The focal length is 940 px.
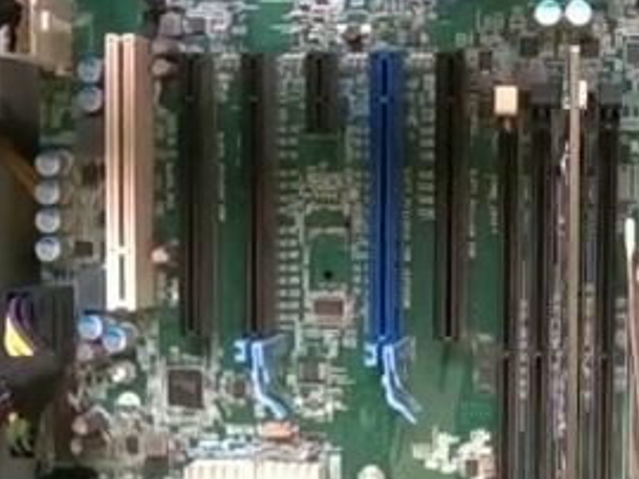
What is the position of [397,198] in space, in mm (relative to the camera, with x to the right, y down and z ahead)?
(25, -13, 297)

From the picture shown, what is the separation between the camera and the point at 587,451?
0.284 meters

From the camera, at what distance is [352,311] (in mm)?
303

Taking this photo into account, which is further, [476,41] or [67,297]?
[67,297]

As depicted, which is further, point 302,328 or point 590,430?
point 302,328

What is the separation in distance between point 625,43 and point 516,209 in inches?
2.43

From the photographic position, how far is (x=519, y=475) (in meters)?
0.289

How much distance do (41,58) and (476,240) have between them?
144 millimetres

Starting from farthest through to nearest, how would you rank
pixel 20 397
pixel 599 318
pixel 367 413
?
pixel 367 413 > pixel 599 318 > pixel 20 397

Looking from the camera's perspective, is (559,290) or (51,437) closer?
(559,290)

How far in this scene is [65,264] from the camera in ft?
1.066

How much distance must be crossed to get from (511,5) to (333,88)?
0.202 feet

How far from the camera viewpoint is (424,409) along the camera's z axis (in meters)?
0.298

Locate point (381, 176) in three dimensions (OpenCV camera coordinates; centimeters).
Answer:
(2.0, -2.0, 29.4)

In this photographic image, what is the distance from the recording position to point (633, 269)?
278mm

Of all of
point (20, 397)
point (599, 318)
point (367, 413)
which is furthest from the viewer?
point (367, 413)

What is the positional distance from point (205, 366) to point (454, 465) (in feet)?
0.286

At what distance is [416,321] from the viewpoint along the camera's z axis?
29.8 cm

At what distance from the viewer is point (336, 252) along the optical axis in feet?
0.996

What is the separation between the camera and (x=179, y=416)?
0.318 metres

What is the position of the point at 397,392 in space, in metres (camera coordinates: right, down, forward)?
(0.025, 0.049, 0.296)

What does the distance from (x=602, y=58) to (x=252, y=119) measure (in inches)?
4.37

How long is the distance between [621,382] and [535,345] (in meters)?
0.029
